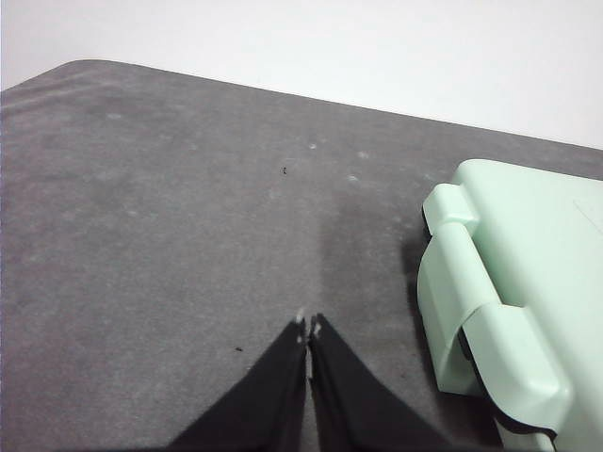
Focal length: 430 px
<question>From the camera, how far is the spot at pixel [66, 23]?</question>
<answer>65.3 centimeters, roughly.</answer>
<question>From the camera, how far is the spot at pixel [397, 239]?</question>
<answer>38.5 centimeters, roughly.</answer>
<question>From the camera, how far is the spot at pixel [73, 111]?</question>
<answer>50.3 centimeters, roughly.</answer>
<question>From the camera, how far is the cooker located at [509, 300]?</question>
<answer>21.8 centimeters, roughly.</answer>
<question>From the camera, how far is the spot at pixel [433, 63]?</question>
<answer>66.6 centimeters, roughly.</answer>
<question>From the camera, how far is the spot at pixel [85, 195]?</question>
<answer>36.4 centimeters, roughly.</answer>
